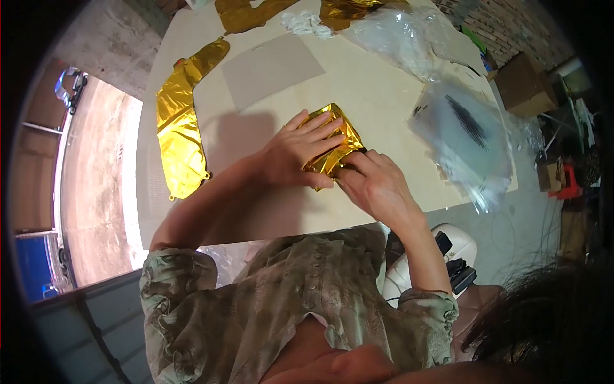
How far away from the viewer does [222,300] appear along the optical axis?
0.240 meters

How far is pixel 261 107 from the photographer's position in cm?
33.9

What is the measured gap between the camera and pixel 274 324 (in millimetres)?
215

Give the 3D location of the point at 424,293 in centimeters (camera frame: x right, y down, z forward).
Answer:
(20.3, 16.4, 29.3)

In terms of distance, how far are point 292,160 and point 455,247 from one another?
2.363 feet

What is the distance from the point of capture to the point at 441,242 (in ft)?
2.065

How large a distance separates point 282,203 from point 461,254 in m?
0.751

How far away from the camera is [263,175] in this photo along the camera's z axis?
27.9 centimetres

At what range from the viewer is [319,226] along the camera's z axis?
1.099 ft

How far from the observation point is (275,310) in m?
0.236

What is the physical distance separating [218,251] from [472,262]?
147.7 centimetres

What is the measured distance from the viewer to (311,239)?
0.493 metres

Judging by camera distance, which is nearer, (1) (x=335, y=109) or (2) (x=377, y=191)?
(2) (x=377, y=191)

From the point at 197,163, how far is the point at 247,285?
25.4 cm

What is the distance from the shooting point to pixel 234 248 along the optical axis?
4.043 ft

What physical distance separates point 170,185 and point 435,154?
549 millimetres

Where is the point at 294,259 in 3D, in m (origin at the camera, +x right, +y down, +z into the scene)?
(-0.039, 0.112, 0.390)

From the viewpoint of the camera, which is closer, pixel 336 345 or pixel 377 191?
pixel 336 345

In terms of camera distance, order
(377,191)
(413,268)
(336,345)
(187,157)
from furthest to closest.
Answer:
(187,157) > (413,268) > (377,191) > (336,345)

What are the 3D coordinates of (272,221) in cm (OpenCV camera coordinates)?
(-6.9, 2.9, 32.5)

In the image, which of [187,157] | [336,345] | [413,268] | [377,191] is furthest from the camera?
[187,157]

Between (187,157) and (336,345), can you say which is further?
(187,157)

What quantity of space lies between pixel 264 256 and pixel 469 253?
800 millimetres
